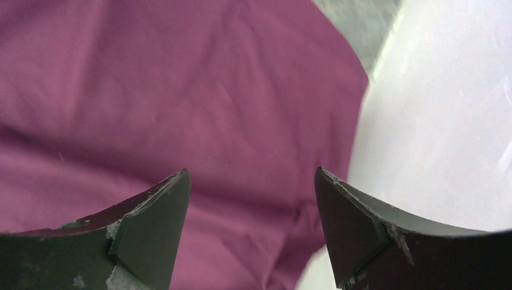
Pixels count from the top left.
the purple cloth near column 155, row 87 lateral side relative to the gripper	left
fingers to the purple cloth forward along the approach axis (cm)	13.0
